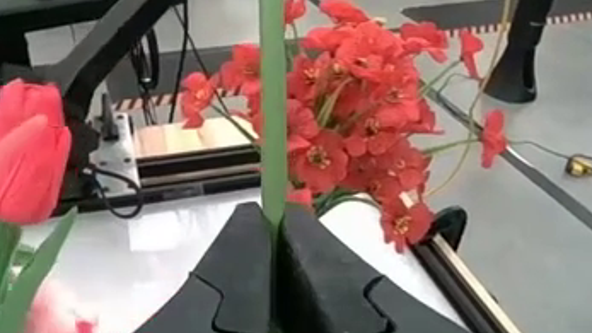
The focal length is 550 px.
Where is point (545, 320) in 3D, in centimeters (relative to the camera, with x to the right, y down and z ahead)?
(71.4, 44.4, 174.2)

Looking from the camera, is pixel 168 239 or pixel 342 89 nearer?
pixel 342 89

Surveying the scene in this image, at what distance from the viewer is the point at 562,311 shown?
1.774 metres

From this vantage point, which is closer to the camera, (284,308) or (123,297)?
(284,308)

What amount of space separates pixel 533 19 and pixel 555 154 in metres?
0.629

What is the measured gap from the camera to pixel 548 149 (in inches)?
98.24

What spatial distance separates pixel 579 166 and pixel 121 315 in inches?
88.81

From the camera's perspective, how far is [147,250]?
598mm

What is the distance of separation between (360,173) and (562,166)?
230.8 centimetres

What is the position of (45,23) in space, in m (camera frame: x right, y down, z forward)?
(-0.399, -0.228, 0.818)

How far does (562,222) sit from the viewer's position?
211.6 centimetres

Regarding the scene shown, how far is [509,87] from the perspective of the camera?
2831 millimetres

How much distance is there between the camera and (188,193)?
0.674 m

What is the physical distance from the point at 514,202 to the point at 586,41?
184.0 cm

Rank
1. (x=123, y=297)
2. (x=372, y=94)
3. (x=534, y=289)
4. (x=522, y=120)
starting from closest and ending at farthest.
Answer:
(x=372, y=94)
(x=123, y=297)
(x=534, y=289)
(x=522, y=120)

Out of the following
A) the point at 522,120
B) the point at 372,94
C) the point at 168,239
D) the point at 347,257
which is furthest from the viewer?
the point at 522,120

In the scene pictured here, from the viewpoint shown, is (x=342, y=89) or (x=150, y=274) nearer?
(x=342, y=89)

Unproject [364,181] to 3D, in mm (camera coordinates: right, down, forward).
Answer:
(40, 9, 345)

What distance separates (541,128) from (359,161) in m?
2.536

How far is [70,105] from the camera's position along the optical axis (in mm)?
553

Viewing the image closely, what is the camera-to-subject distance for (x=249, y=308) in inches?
2.59

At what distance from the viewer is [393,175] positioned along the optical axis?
13.94 inches

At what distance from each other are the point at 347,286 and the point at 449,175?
89.64 inches
